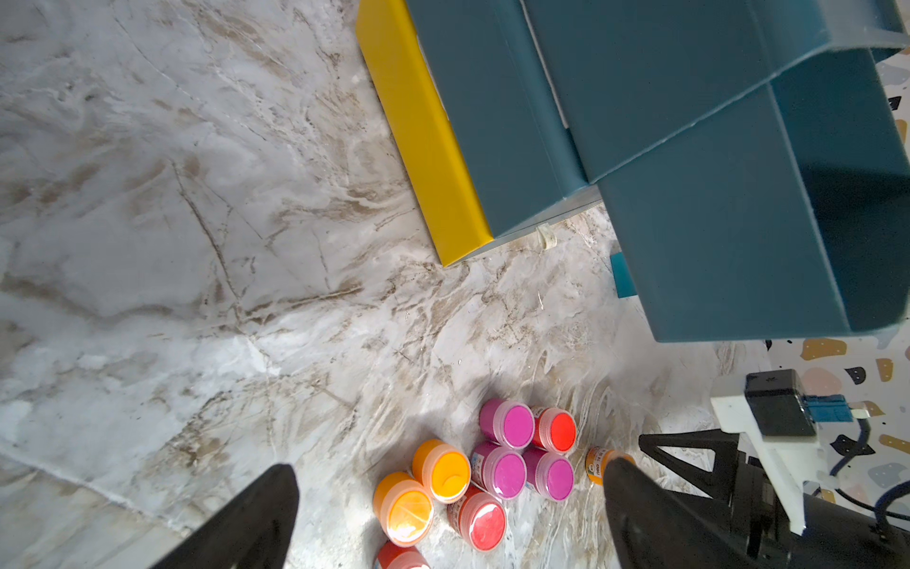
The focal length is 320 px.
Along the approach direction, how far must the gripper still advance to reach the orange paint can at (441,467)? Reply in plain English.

Projected onto the approach axis, the distance from the fingertips to the orange paint can at (441,467) comes to 84 millimeters.

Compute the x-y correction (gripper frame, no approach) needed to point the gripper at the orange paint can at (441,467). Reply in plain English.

In the gripper's own frame, pointing the fingers straight at the orange paint can at (441,467) calls for a shift of 6 millimeters left and 110 millimeters down.

